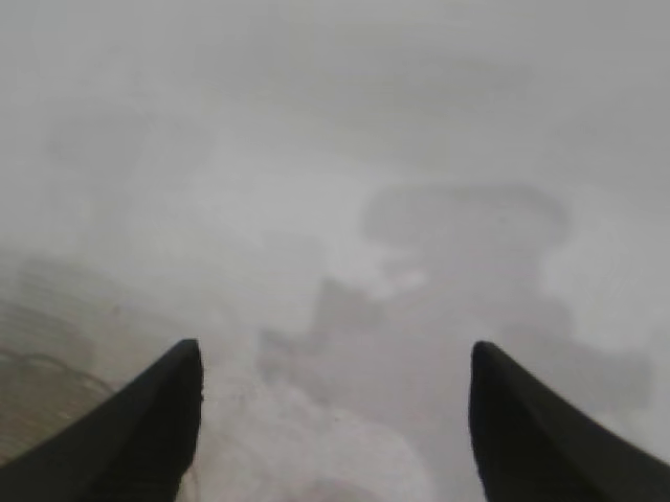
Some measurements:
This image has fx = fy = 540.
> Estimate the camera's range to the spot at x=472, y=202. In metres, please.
0.238 m
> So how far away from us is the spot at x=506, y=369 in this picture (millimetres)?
105 mm
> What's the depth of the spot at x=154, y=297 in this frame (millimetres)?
271 mm
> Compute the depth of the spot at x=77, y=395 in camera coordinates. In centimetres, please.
27.5 cm
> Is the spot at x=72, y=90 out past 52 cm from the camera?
nope
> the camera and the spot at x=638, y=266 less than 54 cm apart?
yep
